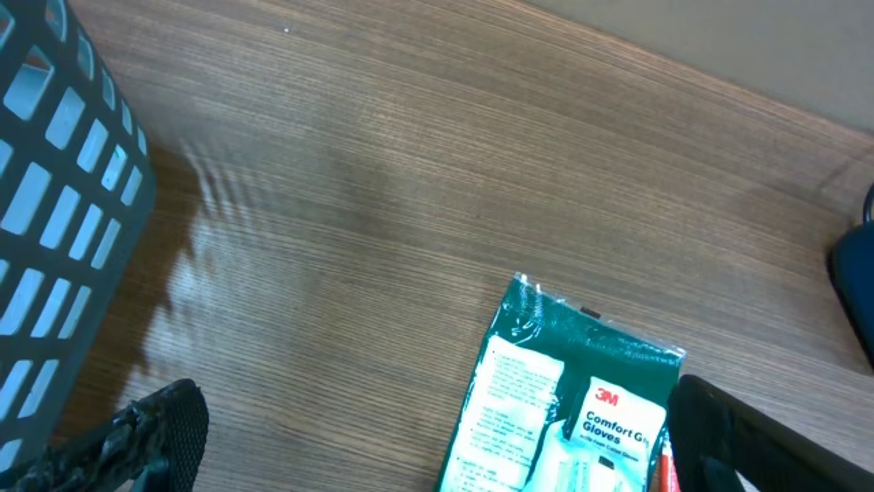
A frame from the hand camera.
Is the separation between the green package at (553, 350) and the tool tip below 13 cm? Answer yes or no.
No.
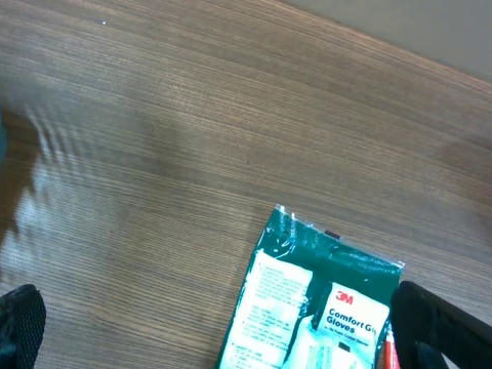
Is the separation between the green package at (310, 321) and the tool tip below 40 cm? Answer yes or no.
Yes.
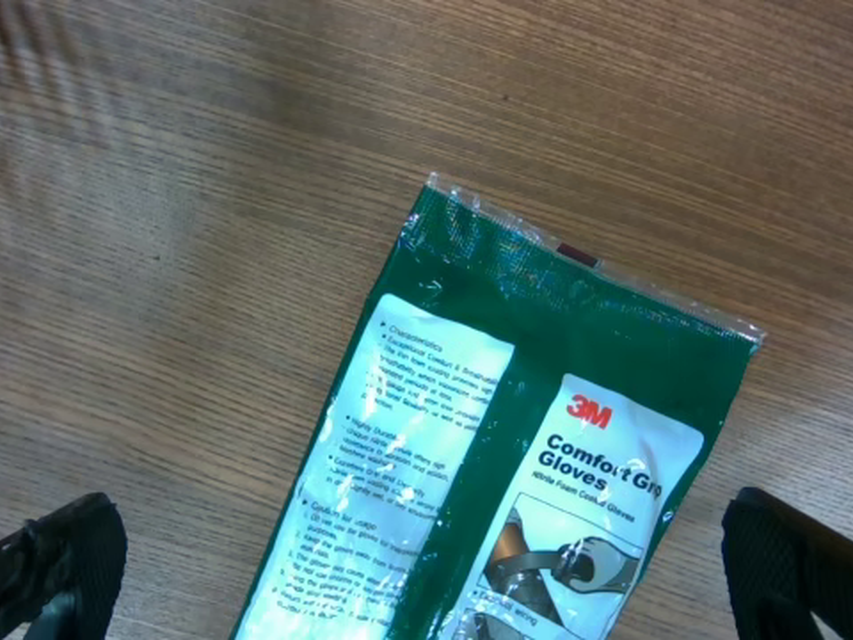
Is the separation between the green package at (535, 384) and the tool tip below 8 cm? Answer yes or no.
No.
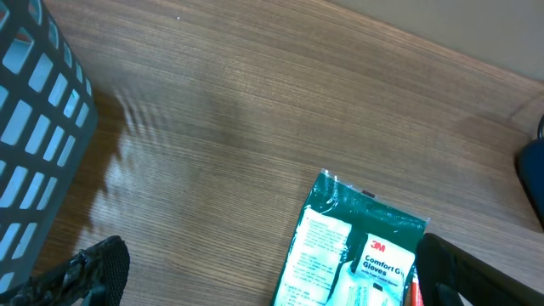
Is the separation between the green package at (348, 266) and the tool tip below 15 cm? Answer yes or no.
No.
